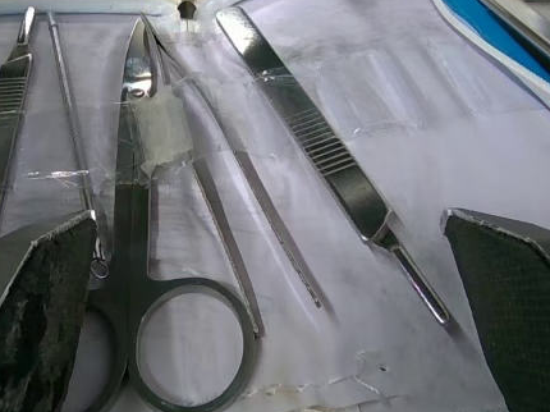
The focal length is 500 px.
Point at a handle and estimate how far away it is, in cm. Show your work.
Pixel: (415, 275)
Edges: (394, 246), (448, 324)
Apparent span = √((448 - 394)² + (324 - 246)²) = 95 px
Physical span ≈ 1.7 cm
Distance = focal length × physical span / apparent span = 500 × 1.7 / 95 = 8.9 cm
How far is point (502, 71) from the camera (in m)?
0.13
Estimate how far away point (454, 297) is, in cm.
9.2
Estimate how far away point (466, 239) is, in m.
0.09
